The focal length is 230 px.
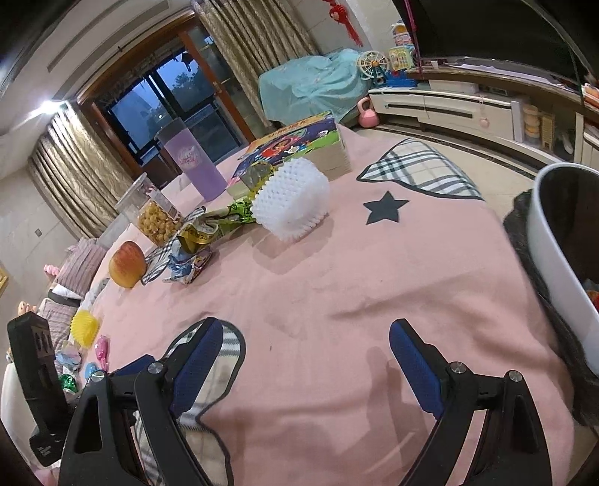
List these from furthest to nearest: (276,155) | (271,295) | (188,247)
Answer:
(276,155), (188,247), (271,295)

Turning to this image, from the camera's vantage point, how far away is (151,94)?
235.4 centimetres

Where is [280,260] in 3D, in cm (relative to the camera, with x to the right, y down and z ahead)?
(-2.3, 0.4, 22.2)

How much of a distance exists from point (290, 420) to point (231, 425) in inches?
1.90

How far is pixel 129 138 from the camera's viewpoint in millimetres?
2574

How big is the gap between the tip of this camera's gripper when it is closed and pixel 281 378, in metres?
0.049

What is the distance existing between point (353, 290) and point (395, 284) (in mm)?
30

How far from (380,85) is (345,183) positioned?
170.1 centimetres

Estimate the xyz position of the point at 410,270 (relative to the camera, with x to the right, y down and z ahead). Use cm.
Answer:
(7.5, 1.0, 15.0)

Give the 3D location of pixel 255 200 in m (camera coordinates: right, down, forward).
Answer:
(-0.050, -0.058, 0.227)

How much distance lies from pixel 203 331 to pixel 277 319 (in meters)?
0.084

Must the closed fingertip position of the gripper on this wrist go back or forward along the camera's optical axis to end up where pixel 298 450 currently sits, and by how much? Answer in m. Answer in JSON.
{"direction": "back", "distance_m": 0.030}

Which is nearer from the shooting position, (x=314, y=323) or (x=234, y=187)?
(x=314, y=323)

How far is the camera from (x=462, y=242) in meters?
0.141

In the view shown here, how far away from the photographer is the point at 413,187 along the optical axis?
7.99 inches

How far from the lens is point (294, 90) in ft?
5.063

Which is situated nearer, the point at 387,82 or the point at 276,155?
the point at 276,155

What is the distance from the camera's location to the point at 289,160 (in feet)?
0.907

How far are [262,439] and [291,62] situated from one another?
2633 millimetres

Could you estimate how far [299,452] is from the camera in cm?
9.8

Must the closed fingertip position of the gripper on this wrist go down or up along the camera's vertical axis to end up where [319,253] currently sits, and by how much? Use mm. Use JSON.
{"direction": "up", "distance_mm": 39}

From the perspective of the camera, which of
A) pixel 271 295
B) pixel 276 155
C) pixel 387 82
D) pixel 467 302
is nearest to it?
pixel 467 302

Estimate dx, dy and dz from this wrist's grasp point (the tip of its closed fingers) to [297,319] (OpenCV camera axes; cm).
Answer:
(-0.6, 1.0, 3.8)

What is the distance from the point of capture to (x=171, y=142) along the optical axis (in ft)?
1.168

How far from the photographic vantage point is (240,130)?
231.8 cm

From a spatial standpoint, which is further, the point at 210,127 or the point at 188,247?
the point at 210,127

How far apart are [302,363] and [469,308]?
0.113 metres
